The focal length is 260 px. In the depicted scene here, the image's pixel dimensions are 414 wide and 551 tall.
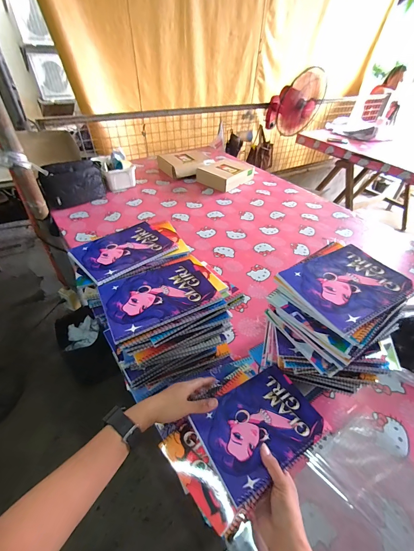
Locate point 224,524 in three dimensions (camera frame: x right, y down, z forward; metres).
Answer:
(0.024, 0.347, 0.333)

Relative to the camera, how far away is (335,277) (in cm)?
44.0

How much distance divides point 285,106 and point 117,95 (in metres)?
1.144

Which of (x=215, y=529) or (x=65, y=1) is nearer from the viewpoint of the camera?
(x=215, y=529)

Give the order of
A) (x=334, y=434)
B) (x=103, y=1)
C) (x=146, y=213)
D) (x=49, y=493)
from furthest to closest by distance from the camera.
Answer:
1. (x=103, y=1)
2. (x=146, y=213)
3. (x=334, y=434)
4. (x=49, y=493)

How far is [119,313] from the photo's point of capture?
455 millimetres

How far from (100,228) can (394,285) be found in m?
1.055

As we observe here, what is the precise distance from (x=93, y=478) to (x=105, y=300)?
0.276 meters

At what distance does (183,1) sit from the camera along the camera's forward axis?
1737mm

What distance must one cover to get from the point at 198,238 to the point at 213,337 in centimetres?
61.5

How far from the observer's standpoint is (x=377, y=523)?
1.331 ft

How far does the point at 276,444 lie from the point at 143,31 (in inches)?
86.74

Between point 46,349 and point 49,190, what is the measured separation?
2.848ft

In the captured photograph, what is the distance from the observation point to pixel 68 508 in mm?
289

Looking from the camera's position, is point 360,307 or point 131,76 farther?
point 131,76

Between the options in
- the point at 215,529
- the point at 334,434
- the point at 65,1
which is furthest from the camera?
the point at 65,1

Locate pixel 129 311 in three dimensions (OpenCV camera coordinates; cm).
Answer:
(-13.7, 6.6, 45.8)

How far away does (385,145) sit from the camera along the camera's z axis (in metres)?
2.137

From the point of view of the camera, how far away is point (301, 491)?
44.0 cm

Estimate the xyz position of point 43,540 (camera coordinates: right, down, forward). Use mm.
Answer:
(-176, 287, 264)

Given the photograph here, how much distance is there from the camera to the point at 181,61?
191.7 centimetres

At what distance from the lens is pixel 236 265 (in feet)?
3.062

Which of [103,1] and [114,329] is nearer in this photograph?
[114,329]
